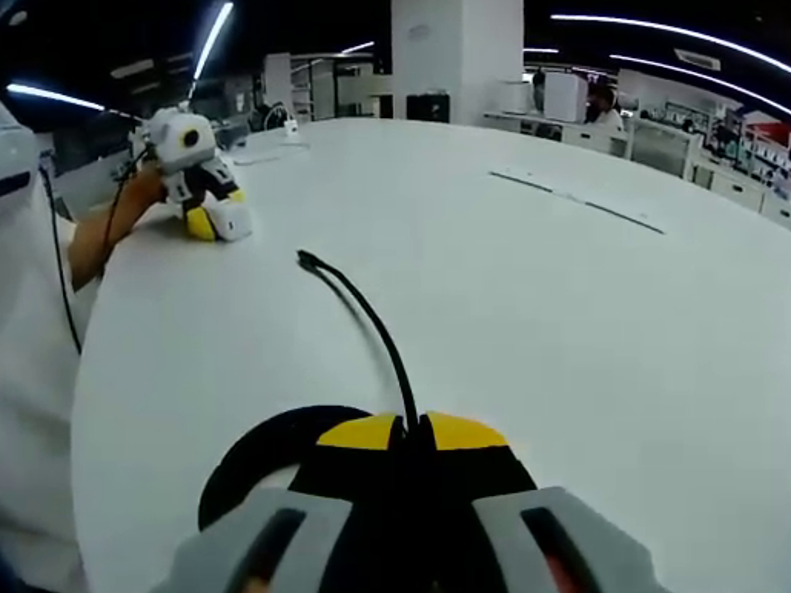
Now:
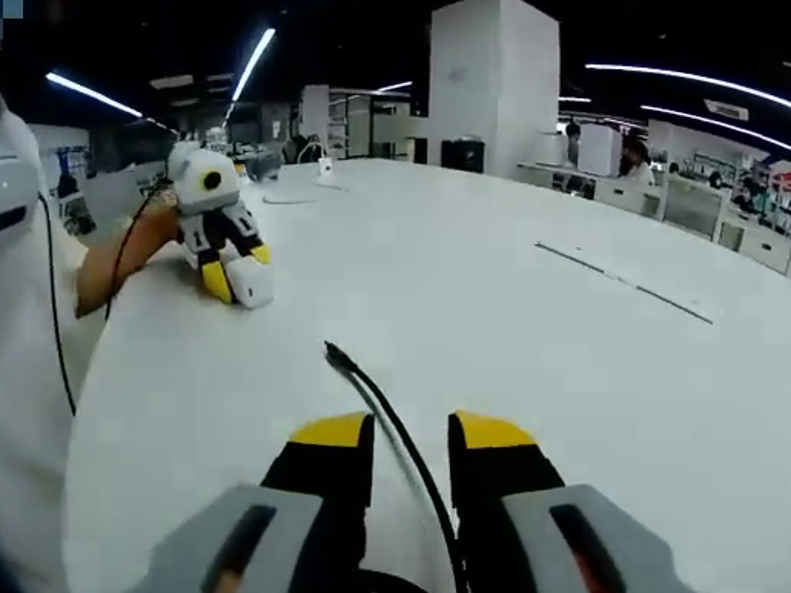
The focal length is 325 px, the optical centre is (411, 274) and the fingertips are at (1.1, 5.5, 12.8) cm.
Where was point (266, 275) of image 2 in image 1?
[244, 211]
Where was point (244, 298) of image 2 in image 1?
[226, 233]
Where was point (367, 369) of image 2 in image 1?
[334, 265]
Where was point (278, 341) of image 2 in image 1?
[260, 267]
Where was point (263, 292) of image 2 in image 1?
[242, 225]
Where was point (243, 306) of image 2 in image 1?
[225, 240]
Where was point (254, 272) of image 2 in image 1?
[232, 208]
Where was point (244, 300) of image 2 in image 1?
[226, 234]
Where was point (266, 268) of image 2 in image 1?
[243, 205]
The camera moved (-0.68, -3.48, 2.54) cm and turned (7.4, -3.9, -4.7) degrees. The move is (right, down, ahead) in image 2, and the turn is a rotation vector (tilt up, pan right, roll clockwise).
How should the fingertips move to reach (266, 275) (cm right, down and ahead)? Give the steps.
In image 1: (244, 211)
Lens distortion: too large to triangulate
Depth ≈ 29.7 cm
Right of the camera ≈ -14.2 cm
Down from the camera ≈ 0.1 cm
Offset = (right, down, depth) - fingertips = (-14.2, 0.1, 29.7) - (1.1, 5.5, 12.8) = (-15.3, -5.4, 16.9) cm
Would the fingertips close on that exact spot? no
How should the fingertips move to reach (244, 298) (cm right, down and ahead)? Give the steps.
In image 1: (226, 233)
Lens distortion: too large to triangulate
Depth ≈ 27.7 cm
Right of the camera ≈ -15.7 cm
Down from the camera ≈ 2.3 cm
Offset = (right, down, depth) - fingertips = (-15.7, 2.3, 27.7) - (1.1, 5.5, 12.8) = (-16.8, -3.2, 14.9) cm
Would the fingertips close on that exact spot? no
